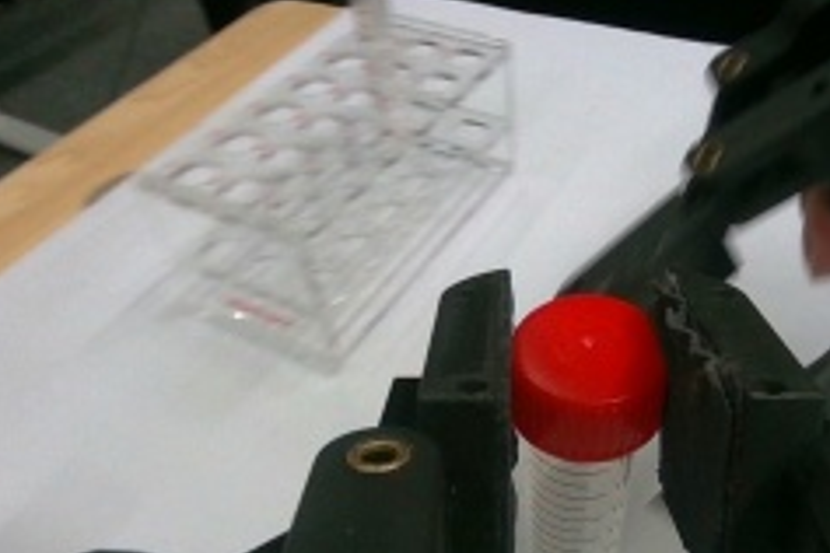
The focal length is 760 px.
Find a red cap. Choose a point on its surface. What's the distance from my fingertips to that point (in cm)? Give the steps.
Where the fingertips would meet: pixel (579, 363), depth ≈ 11.4 cm
Red cap: pixel (590, 358), depth ≈ 8.7 cm
Ahead = object depth - fingertip depth = 8.7 - 11.4 = -2.7 cm
Right of the fingertips ≈ -0.1 cm
Down from the fingertips ≈ -0.2 cm
Total distance = sqrt(ahead^2 + right^2 + down^2) = sqrt((-2.7)^2 + (-0.1)^2 + (-0.2)^2) = 2.7 cm
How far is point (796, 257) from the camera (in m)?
0.35
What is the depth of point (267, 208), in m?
0.27
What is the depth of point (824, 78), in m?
0.15
